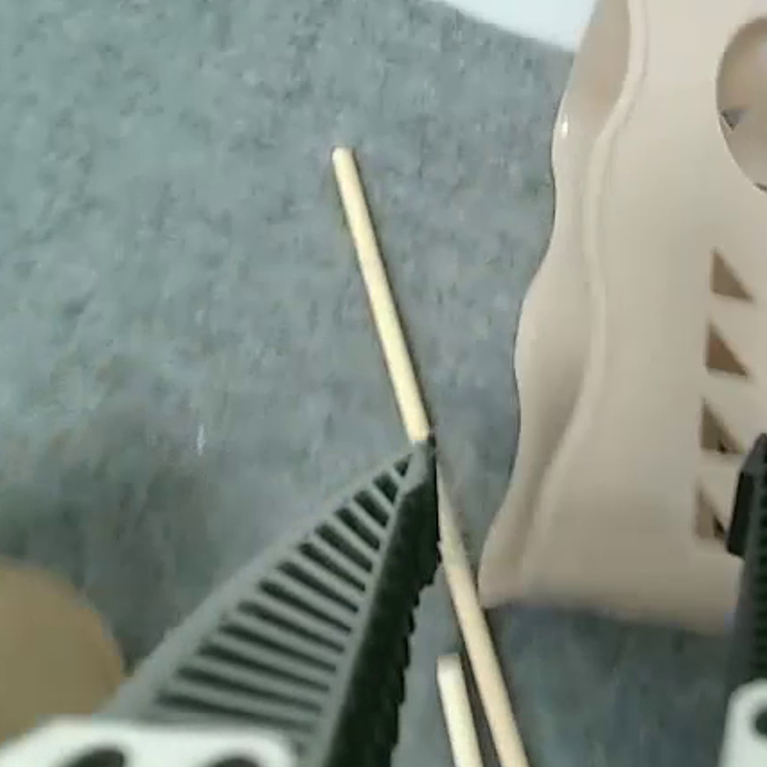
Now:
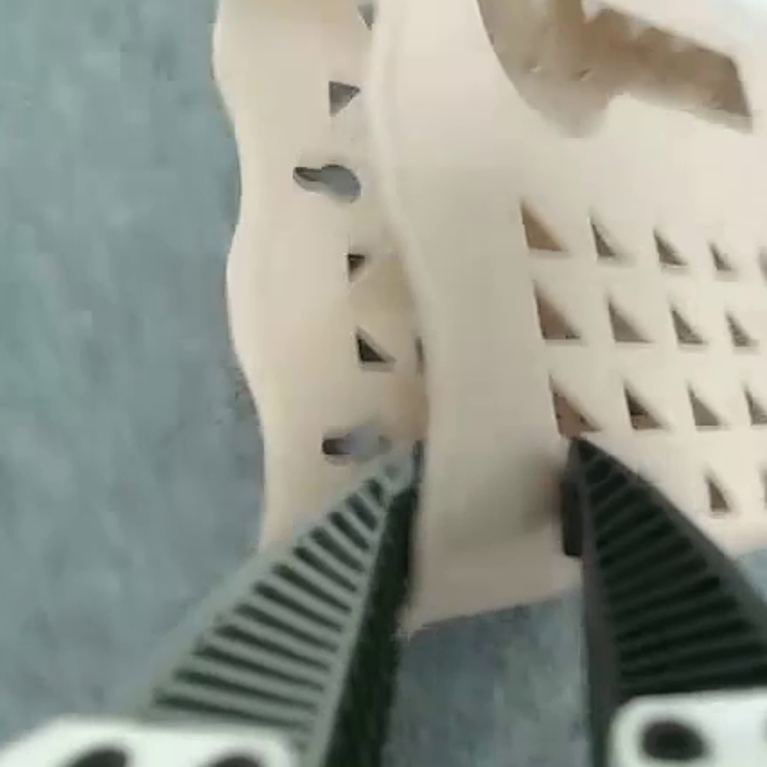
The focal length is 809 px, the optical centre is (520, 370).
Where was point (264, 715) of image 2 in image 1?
on the gripper
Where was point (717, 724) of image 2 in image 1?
on the gripper
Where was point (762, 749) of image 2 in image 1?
on the gripper
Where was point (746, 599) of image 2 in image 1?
on the gripper
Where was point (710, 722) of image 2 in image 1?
on the gripper
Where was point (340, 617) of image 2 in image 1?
on the gripper
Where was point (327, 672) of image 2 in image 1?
on the gripper
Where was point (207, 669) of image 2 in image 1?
on the gripper
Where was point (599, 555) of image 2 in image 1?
on the gripper
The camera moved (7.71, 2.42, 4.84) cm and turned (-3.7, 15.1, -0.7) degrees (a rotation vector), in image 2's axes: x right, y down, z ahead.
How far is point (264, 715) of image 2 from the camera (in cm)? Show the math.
Match in image 1: it moves with the camera, so can't triangulate
Depth by eye: about 7.9 cm
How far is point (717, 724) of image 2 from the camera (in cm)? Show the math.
Match in image 1: it moves with the camera, so can't triangulate
Depth by eye: about 7.4 cm
